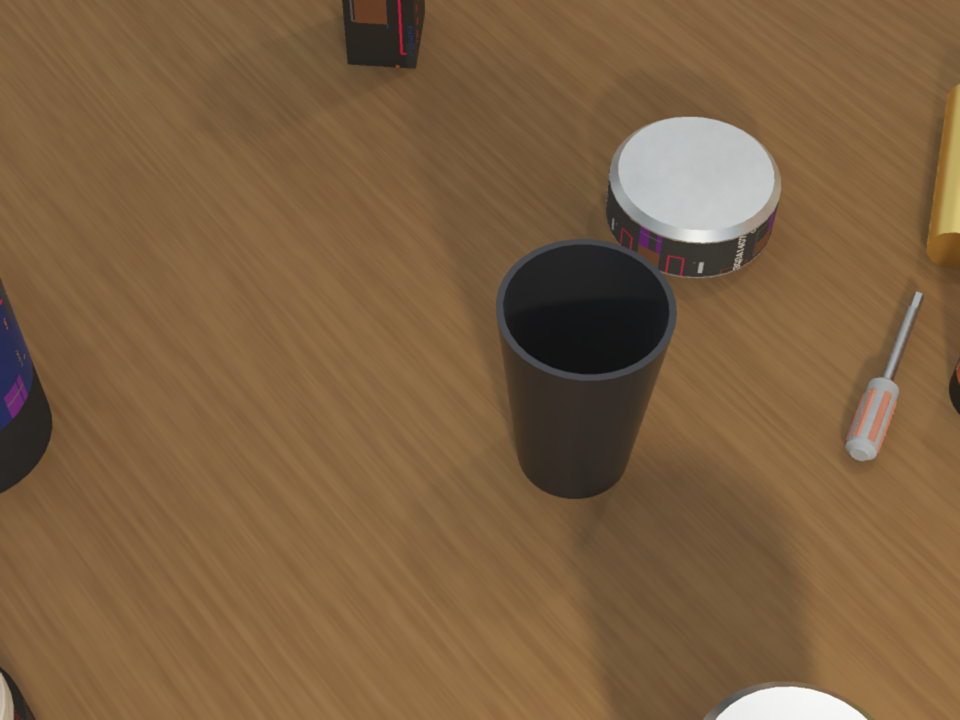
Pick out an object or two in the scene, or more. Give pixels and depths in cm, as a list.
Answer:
- screwdriver (881, 395): 71.1 cm
- can (693, 196): 75.7 cm

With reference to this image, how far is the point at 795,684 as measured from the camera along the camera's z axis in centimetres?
52.5

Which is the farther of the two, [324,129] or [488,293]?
[324,129]

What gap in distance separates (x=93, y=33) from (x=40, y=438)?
0.929ft

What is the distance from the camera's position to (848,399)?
728 millimetres

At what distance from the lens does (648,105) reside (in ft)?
2.77

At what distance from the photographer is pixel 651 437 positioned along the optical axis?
715 mm

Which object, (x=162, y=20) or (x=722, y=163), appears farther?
(x=162, y=20)

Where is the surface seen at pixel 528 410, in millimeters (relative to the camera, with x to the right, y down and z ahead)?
(20, 21, 643)

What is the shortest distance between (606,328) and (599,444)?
0.184ft

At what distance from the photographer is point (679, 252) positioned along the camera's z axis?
75.2cm

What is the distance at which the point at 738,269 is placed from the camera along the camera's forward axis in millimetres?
775

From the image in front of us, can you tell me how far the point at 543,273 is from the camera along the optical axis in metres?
0.65

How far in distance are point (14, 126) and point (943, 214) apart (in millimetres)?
487

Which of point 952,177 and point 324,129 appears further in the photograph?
point 324,129

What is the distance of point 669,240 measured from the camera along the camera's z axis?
2.453 ft

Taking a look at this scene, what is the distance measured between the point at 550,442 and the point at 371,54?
299 millimetres

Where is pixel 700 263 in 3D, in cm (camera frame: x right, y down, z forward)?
(10.8, -4.7, 75.7)
